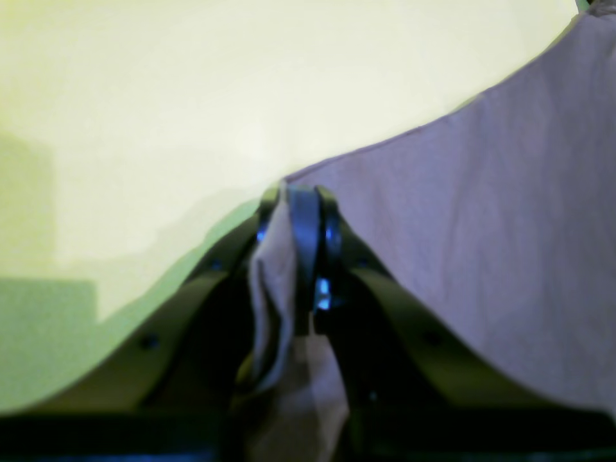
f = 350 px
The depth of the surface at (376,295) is 7.9 centimetres.
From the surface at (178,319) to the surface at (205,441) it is 3.6 centimetres.
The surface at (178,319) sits 7.1 centimetres from the camera.
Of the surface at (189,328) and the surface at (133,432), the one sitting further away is the surface at (189,328).
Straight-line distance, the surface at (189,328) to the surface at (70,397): 2.3 centimetres.
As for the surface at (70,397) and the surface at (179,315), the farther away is the surface at (179,315).
